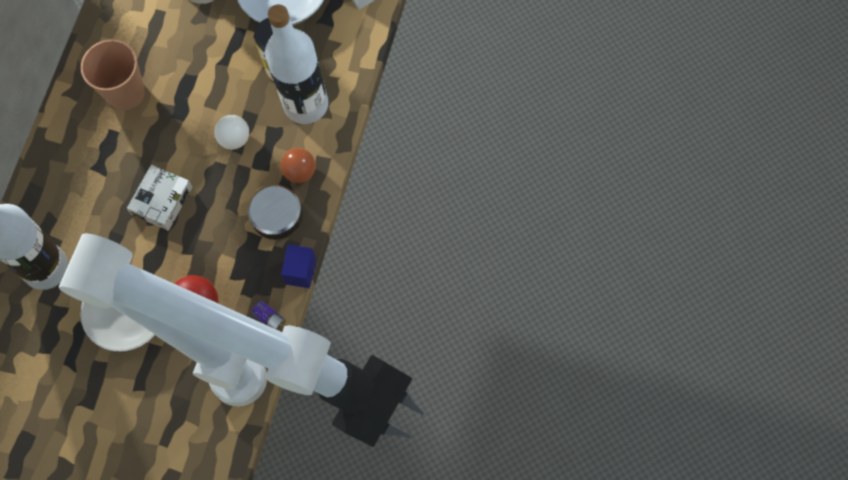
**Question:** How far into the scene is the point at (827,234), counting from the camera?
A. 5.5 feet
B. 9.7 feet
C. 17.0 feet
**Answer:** B.

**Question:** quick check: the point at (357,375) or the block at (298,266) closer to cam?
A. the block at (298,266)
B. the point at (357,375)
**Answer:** B.

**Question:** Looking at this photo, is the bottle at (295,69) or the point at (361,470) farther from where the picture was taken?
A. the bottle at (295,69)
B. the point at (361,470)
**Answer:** B.

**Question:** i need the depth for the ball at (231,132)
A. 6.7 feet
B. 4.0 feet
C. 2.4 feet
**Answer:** A.

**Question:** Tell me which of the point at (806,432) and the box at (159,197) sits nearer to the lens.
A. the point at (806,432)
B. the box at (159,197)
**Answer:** B.

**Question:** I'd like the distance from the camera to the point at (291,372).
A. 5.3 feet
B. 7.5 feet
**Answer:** A.

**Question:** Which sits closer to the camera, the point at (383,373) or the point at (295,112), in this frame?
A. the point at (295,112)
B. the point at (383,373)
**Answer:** B.

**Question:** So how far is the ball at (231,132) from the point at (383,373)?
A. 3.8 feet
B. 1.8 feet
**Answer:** B.

